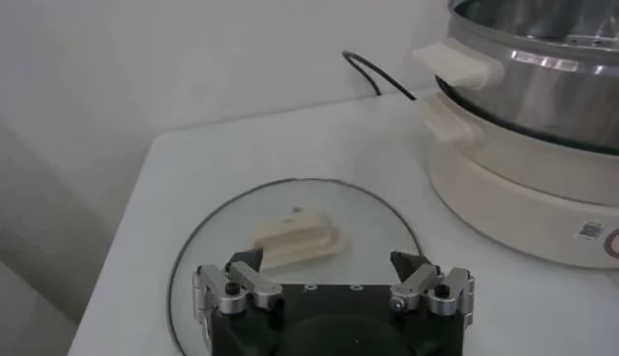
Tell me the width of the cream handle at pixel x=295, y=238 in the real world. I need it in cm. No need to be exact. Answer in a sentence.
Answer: A grasp on the cream handle at pixel x=295, y=238 requires a jaw opening of about 5 cm.
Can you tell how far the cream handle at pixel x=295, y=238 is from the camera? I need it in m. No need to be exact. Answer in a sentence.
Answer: Relative to the camera, the cream handle at pixel x=295, y=238 sits at a depth of 0.32 m.
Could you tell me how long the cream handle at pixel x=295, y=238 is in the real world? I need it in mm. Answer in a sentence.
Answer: Lengthwise, the cream handle at pixel x=295, y=238 comes in at around 92 mm.
